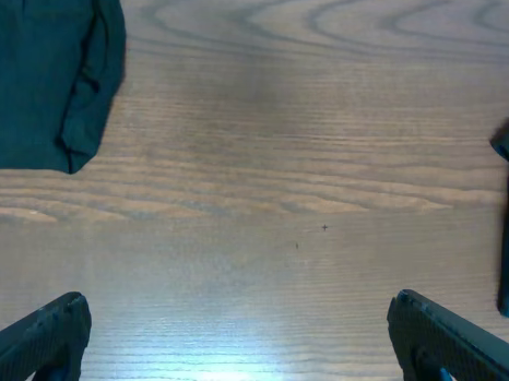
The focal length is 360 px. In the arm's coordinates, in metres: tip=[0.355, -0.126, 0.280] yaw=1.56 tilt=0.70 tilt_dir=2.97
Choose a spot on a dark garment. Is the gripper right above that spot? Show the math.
Dark garment: pixel (6, 54)
Going straight down, the gripper lands at: (202, 279)
Gap right in the picture ≈ -0.214 m
Gap up in the picture ≈ 0.227 m
Picture right, in the arm's axes = (cos(yaw), sin(yaw)) = (cos(1.56), sin(1.56)) = (0.011, 1.000)
Picture up, in the arm's axes = (-sin(yaw), cos(yaw)) = (-1.000, 0.011)
Move = gap right · picture right + gap up · picture up = -0.214 · (0.011, 1.000) + 0.227 · (-1.000, 0.011) = (-0.229, -0.212) m
Target = tip + move = (0.355, -0.126) + (-0.229, -0.212) = (0.126, -0.338) m
Distance to move = √((-0.229)² + (-0.212)²) = 0.312 m
Lined up (within 0.02 m)? 0.312 ≥ 0.02, so no
